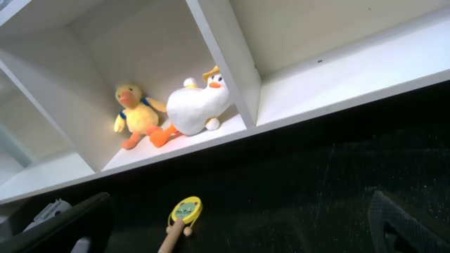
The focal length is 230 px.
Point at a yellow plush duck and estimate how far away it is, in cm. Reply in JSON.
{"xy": [138, 113], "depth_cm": 45.7}
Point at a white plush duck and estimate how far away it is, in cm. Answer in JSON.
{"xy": [197, 105], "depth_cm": 34.1}
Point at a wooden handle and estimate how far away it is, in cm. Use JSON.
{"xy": [172, 236], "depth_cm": 31.4}
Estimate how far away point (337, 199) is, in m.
0.27
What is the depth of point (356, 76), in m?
0.31
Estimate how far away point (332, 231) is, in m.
0.24
